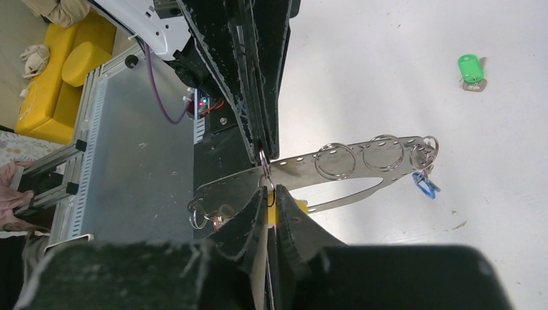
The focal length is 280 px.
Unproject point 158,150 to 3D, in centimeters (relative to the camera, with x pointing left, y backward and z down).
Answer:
(25.6, -62.3, -1.1)

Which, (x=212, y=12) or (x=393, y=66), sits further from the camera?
(x=393, y=66)

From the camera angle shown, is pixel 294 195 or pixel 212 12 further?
pixel 294 195

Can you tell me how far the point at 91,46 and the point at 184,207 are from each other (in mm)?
2246

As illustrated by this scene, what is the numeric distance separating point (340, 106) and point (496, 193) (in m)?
0.233

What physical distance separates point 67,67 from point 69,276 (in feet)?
9.120

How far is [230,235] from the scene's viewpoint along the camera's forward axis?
8.2 cm

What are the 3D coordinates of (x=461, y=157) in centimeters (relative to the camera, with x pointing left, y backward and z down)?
(-23.4, -34.9, 0.3)

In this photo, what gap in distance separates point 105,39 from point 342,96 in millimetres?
2782

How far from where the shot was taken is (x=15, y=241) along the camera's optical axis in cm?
87.4

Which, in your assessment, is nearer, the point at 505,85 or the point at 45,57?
the point at 505,85

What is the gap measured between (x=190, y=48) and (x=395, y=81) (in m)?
0.348

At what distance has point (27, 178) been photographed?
0.818 meters

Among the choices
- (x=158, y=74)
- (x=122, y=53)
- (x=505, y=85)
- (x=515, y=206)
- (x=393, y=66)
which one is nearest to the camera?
(x=515, y=206)

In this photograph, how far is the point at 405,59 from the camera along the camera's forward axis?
432mm

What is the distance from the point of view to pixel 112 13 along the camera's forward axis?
413 millimetres

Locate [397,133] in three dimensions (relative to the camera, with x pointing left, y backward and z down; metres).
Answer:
(-0.174, -0.396, -0.030)

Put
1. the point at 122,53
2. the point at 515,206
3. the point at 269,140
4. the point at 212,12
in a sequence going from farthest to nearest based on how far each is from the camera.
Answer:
the point at 122,53
the point at 515,206
the point at 269,140
the point at 212,12

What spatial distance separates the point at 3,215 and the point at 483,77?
44.18 inches

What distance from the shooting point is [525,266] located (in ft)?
0.943

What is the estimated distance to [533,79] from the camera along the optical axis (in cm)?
34.4

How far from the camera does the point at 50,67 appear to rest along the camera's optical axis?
2273mm

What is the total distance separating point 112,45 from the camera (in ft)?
8.374
